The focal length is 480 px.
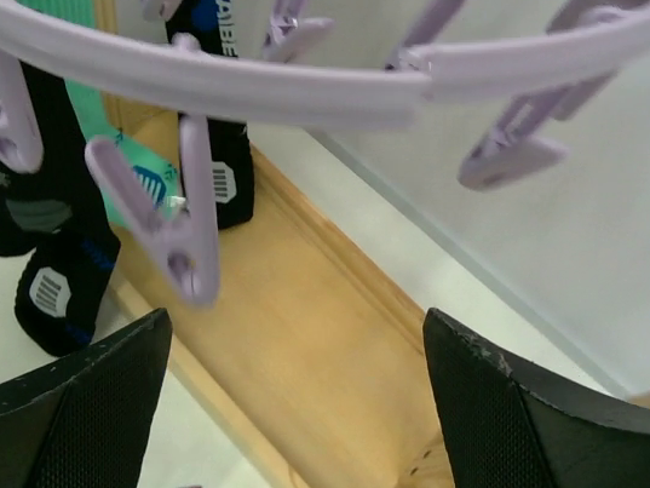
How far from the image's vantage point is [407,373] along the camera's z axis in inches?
21.18

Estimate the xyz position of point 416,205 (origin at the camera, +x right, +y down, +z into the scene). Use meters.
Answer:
(0.129, -0.054, 0.675)

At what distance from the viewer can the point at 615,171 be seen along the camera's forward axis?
0.479 m

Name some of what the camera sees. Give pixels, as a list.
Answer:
- bare peg (180, 220)

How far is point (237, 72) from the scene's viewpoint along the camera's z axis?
0.107 meters

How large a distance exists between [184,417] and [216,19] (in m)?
0.365

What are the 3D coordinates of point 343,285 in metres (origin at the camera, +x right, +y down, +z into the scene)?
(0.021, 0.050, 0.572)

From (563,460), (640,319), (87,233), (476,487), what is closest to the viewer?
(563,460)

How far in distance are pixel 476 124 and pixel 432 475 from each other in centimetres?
37.3

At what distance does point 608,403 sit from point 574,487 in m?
0.019

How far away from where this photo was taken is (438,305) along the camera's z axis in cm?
60.4

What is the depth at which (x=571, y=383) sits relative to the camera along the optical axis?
3.68 inches

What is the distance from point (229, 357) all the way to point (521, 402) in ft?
1.440

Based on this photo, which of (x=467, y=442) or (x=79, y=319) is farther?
(x=79, y=319)

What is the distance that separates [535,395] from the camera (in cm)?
8.5

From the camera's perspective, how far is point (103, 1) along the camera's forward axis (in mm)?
426

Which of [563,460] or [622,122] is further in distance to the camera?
[622,122]

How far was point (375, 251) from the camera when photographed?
2.032 feet
